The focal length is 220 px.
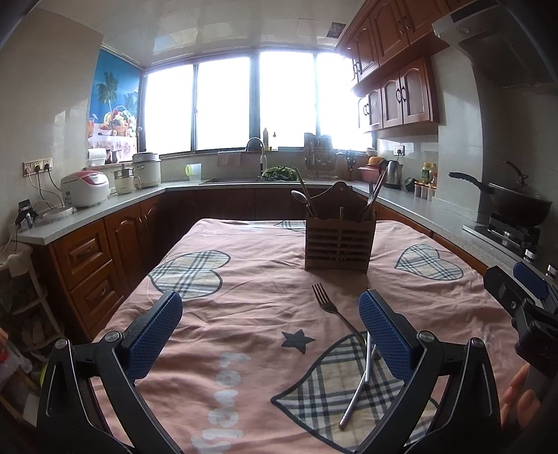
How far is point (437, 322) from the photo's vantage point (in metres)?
0.246

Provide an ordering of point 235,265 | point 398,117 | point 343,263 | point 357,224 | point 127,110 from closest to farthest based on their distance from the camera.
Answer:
1. point 357,224
2. point 343,263
3. point 235,265
4. point 398,117
5. point 127,110

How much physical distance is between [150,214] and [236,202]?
638 millimetres

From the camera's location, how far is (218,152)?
1970mm

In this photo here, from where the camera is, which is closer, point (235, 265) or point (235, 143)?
point (235, 265)

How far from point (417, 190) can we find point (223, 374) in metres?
1.421

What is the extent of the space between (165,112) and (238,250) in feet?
7.618

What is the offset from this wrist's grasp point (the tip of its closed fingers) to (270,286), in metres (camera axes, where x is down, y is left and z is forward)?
(0.072, -0.004, 0.261)

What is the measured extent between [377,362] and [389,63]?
61.59 inches

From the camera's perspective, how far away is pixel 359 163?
1.885 metres

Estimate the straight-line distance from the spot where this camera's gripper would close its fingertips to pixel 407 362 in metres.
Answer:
0.093

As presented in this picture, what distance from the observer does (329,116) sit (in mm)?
2026

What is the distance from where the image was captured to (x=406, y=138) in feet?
4.753

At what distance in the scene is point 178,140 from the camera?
6.981 feet

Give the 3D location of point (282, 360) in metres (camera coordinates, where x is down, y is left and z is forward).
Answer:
(0.161, -0.017, 0.231)

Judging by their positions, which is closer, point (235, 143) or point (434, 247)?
point (434, 247)

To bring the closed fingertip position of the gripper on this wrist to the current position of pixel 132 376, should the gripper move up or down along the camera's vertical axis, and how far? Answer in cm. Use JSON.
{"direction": "down", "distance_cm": 1.9}

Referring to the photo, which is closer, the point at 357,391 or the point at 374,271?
the point at 357,391

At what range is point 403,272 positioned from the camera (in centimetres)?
41.5

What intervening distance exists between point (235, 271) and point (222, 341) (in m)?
0.195

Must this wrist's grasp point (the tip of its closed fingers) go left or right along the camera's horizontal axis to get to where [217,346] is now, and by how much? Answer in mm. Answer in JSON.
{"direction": "left", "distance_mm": 67}

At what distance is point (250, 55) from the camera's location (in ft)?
5.873

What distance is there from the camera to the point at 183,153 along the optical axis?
210.1cm

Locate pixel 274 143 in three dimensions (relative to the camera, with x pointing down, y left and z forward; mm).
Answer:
(-847, -63, 2005)

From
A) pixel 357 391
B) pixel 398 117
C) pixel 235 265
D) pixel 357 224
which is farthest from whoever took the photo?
pixel 398 117

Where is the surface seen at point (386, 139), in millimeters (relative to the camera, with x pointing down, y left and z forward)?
(-912, -1199, 1822)

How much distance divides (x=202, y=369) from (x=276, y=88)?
7.949 feet
